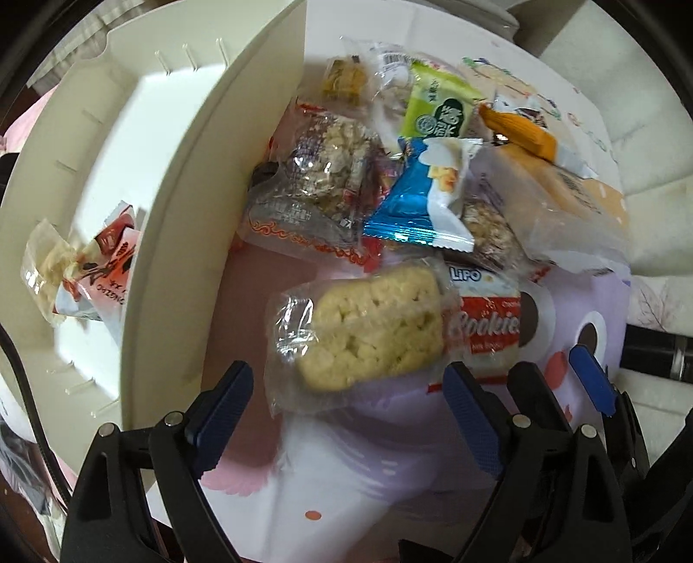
depth at point [370, 514] (centimetres) ... 15.4
viewer distance to point [297, 301] (centimetres) ... 12.6
point [450, 112] camera distance (centimetres) ... 12.3
distance from camera to point [361, 157] (centimetres) ... 11.8
closest between point [266, 207] and point [433, 367] ... point [266, 207]
